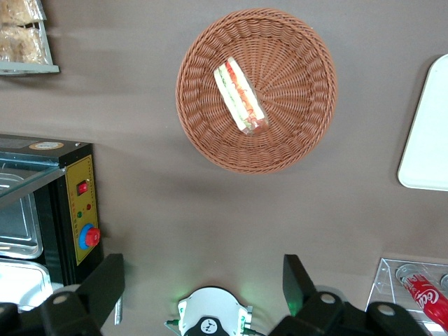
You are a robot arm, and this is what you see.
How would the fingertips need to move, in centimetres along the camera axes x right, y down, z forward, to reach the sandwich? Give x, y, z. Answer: 3.5, -17.8, 29.2
